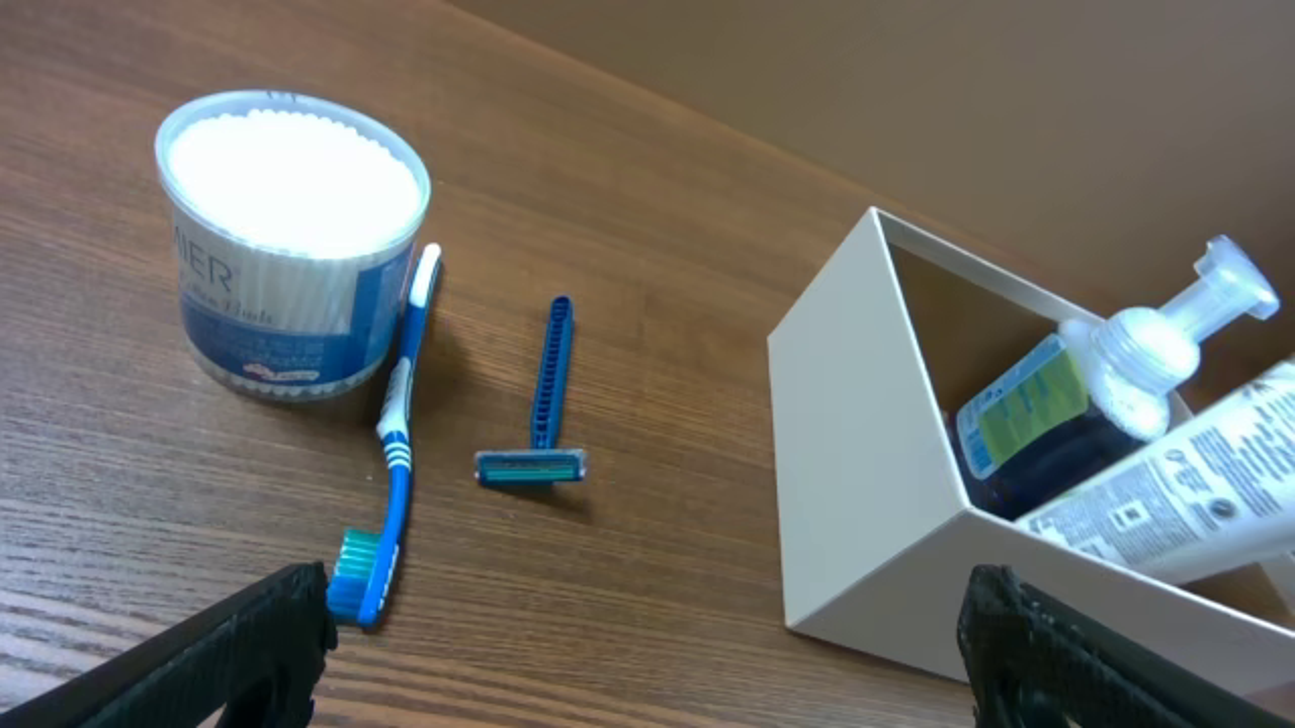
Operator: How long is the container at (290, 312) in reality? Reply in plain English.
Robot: I'd put the container at (290, 312) at 0.110 m.
